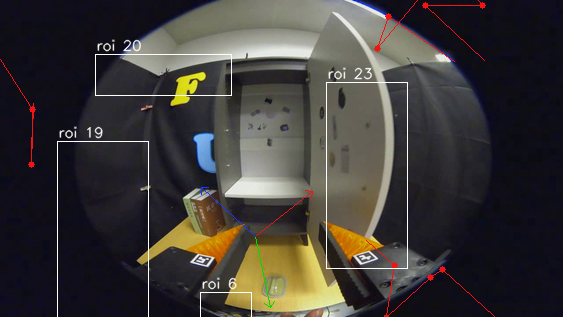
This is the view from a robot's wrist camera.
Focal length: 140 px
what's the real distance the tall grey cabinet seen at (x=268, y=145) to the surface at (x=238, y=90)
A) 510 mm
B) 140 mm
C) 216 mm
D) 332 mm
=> D
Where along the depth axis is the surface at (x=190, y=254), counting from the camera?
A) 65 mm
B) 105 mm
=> A
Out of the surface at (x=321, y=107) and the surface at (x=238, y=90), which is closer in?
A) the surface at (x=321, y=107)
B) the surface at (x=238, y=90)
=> A
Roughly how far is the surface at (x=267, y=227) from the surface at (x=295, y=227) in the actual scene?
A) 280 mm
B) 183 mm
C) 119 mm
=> C
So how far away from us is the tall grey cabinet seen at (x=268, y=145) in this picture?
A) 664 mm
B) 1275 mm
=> A
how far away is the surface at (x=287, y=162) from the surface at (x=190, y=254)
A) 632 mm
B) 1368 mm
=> A
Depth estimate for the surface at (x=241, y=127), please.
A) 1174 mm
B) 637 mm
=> B
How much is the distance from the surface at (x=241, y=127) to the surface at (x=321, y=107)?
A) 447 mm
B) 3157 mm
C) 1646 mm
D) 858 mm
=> A
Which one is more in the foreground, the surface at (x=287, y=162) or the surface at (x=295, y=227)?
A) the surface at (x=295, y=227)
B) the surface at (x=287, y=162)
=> A
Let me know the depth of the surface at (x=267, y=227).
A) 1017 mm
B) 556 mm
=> B
